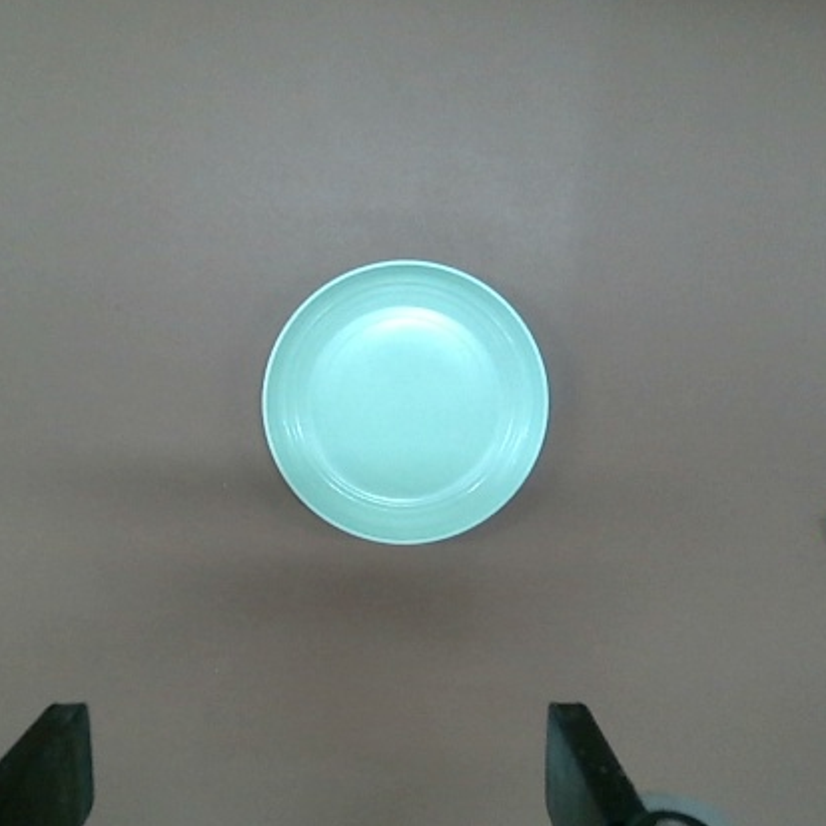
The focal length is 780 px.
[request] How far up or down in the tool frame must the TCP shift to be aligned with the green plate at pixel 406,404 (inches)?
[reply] up by 1.8 inches
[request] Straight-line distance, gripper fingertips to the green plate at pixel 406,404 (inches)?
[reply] 15.7 inches
